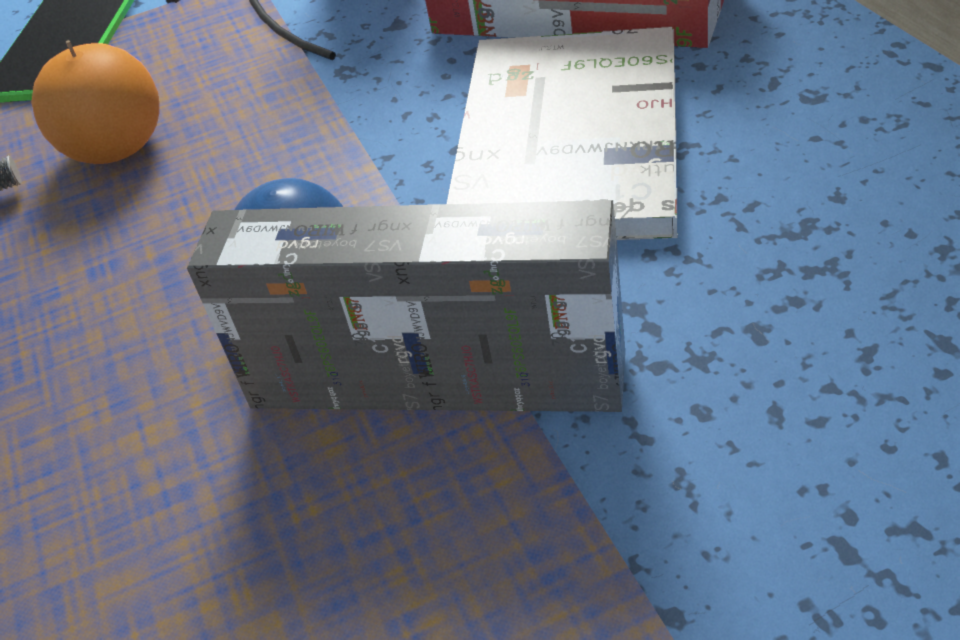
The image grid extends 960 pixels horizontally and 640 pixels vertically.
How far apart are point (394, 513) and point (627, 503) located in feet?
0.337

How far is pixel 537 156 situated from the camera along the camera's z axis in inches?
25.29

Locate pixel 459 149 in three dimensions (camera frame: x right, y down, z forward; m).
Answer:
(-0.012, -0.100, 0.658)

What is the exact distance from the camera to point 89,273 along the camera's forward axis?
0.649 metres

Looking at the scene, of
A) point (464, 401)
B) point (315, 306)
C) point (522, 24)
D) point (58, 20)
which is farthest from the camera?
point (58, 20)

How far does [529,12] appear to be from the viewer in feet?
2.437

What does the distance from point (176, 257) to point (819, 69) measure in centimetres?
40.1

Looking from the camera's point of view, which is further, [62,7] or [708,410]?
[62,7]

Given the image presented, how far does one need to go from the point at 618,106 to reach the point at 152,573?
0.369 metres

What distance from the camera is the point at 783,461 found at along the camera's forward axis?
49.1 cm

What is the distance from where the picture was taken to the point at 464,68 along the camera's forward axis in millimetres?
745

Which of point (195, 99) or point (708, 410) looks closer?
point (708, 410)

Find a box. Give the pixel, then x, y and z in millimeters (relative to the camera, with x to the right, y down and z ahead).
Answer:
(418, 305), at (-27, -6, 486)

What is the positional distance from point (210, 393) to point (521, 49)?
0.308 meters

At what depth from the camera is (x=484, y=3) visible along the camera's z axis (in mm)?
749

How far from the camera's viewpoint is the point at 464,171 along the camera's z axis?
64.2cm

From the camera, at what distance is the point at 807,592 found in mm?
446

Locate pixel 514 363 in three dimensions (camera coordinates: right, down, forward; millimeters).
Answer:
(15, 20, 506)
